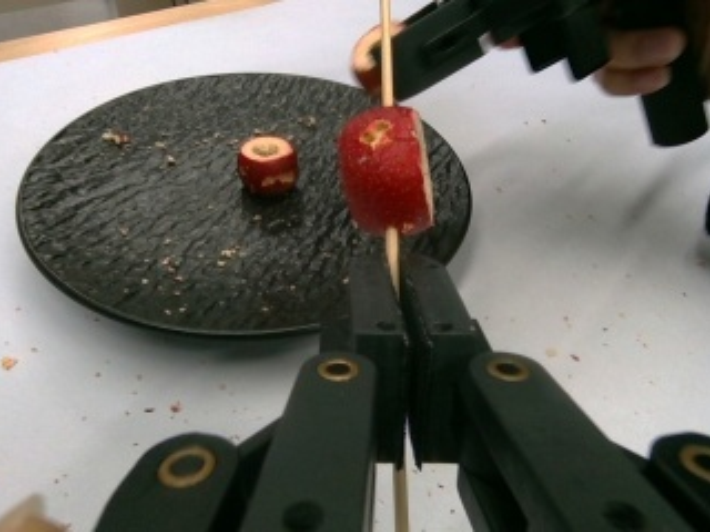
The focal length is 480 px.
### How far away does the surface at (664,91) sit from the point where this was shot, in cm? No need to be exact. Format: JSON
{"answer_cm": 22}

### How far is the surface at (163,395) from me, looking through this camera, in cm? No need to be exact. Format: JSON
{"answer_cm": 17}

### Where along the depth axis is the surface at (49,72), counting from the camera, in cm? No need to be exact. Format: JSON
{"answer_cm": 33}

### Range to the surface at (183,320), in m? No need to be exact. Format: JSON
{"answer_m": 0.16}

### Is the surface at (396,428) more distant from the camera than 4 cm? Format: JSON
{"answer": true}

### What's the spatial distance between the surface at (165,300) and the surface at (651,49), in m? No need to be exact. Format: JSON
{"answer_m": 0.22}

